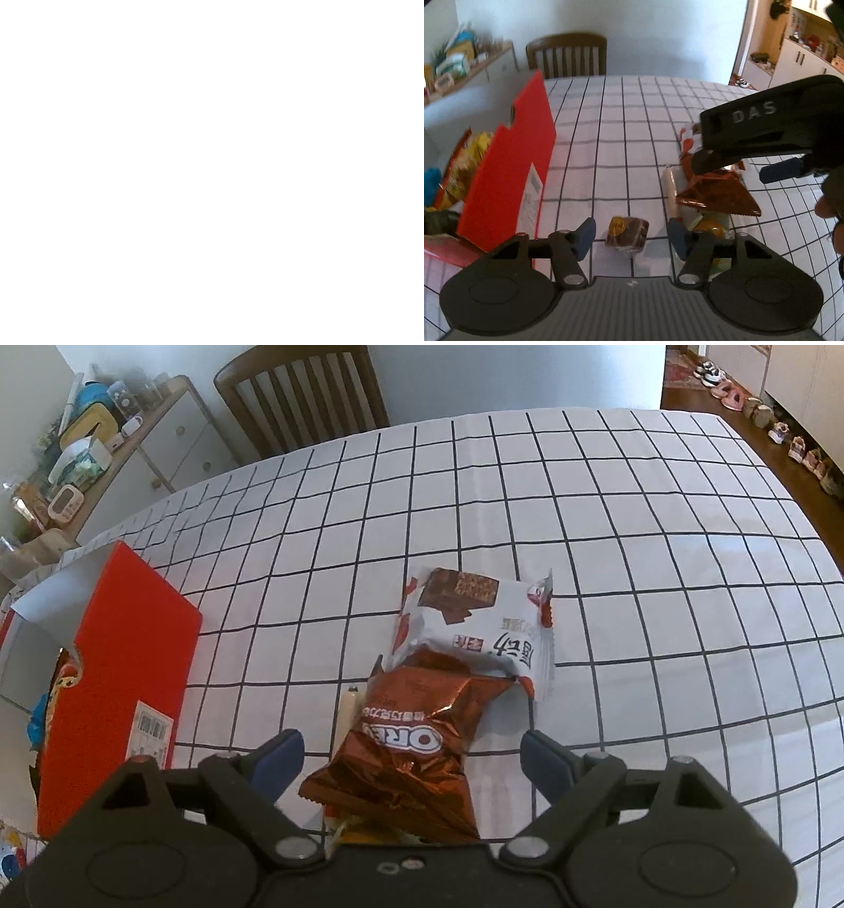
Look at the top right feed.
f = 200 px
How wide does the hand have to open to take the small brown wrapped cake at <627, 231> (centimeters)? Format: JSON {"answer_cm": 3.4}
